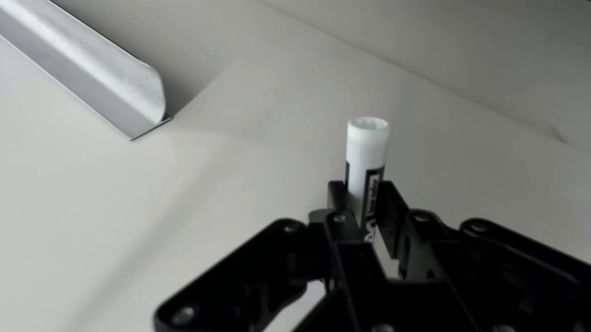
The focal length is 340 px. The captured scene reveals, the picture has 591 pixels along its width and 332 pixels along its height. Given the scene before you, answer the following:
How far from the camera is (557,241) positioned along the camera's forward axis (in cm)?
26.8

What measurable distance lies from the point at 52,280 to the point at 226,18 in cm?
35.6

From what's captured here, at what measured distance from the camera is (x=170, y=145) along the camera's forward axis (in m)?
0.274

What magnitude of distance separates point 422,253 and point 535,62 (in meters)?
0.358

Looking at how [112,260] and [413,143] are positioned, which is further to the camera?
[413,143]

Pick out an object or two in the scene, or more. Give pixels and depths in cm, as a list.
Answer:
- metal ledge (92,69): 31.0 cm
- black marker (366,143): 14.3 cm

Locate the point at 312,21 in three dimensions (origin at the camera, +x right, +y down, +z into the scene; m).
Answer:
(0.021, -0.204, 0.472)

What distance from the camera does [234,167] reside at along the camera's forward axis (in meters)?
0.268

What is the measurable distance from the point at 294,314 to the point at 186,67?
26.6 centimetres

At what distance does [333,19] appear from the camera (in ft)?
1.495

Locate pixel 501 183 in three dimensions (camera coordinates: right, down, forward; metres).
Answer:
(0.182, 0.014, 0.305)

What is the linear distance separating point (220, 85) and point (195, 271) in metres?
0.195

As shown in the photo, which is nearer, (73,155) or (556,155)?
(73,155)

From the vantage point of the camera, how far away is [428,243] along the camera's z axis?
10.4 centimetres

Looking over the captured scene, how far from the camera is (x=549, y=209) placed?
291mm

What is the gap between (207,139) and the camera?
0.932 feet

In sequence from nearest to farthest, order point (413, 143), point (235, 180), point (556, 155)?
point (235, 180), point (413, 143), point (556, 155)

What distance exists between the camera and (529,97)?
1.262 feet
